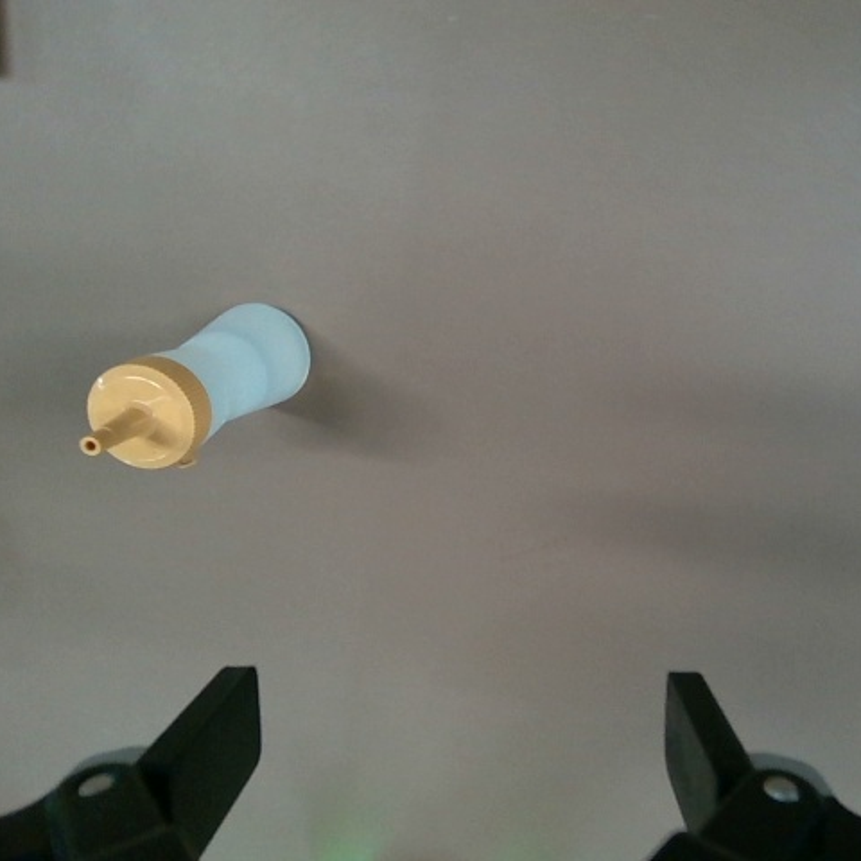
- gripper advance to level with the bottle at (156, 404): 18 centimeters
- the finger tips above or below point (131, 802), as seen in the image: above
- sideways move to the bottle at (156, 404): left by 16 centimeters
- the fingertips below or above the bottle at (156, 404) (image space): below
